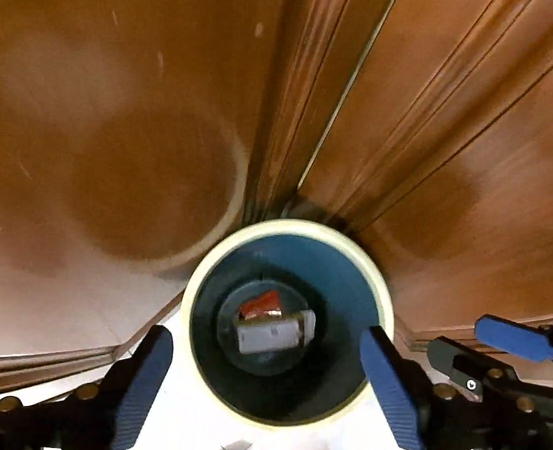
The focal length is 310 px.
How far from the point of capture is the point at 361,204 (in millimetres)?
335

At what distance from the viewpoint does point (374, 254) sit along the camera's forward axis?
0.38m

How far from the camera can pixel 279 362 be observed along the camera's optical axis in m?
0.50

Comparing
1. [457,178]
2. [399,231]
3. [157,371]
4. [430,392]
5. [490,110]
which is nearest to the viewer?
[430,392]

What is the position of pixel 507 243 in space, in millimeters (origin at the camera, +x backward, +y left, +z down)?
(-199, -187, 11)

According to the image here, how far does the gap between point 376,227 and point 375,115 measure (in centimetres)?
14.8

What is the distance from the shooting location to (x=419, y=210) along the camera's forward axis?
26.8 centimetres

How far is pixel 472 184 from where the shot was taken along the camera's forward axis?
200 millimetres

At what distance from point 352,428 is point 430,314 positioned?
295mm

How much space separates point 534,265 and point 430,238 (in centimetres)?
11.3

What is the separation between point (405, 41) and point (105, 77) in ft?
0.57

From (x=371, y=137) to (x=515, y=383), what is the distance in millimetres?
223

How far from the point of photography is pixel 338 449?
451mm

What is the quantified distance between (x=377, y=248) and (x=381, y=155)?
0.15m

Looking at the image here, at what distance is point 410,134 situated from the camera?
0.715 feet

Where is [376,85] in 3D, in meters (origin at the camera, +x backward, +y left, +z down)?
(-0.210, -0.075, -0.106)

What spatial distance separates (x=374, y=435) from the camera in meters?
0.47

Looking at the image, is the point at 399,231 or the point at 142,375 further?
the point at 399,231

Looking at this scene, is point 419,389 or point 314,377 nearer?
point 419,389

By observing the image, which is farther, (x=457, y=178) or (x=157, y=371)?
(x=457, y=178)

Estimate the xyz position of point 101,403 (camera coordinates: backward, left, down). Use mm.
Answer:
(-65, 48, 48)

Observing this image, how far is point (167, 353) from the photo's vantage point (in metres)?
0.11

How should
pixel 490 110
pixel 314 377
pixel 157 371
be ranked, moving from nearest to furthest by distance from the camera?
pixel 157 371 → pixel 490 110 → pixel 314 377
